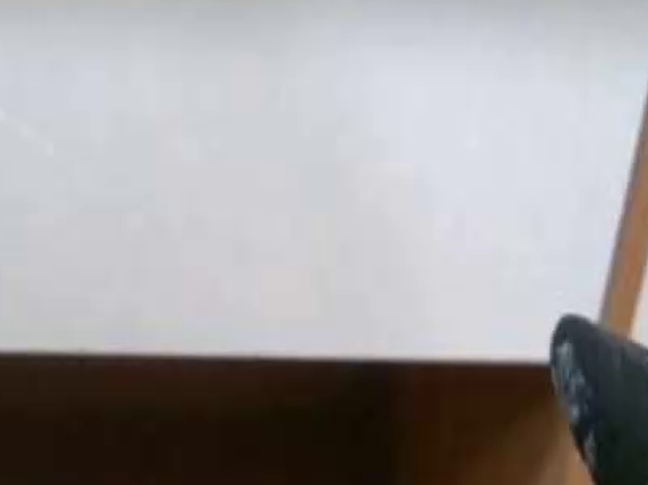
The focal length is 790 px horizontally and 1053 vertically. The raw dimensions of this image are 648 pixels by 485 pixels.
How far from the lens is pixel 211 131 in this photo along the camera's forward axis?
273 mm

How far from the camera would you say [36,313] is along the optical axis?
0.924ft

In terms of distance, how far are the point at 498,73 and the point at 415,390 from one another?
0.29 meters

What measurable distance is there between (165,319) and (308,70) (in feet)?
0.28

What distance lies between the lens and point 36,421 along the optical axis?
62.9 centimetres

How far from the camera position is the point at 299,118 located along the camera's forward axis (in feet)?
0.91

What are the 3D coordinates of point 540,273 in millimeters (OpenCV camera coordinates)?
(79, 9, 314)

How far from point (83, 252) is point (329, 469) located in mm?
387

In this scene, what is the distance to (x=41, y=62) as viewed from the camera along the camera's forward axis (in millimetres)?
254

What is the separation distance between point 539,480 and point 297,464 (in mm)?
284

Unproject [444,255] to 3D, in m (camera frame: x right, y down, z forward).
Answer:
(0.043, 0.004, 0.305)

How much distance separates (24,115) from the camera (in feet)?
0.85

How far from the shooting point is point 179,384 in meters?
0.67

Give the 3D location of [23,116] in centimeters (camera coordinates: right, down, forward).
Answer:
(-10.2, -3.3, 25.8)

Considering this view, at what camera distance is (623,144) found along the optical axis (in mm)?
304

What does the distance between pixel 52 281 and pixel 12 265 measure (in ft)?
0.05

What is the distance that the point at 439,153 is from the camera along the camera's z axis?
0.958 ft

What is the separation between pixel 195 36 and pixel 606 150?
0.15m
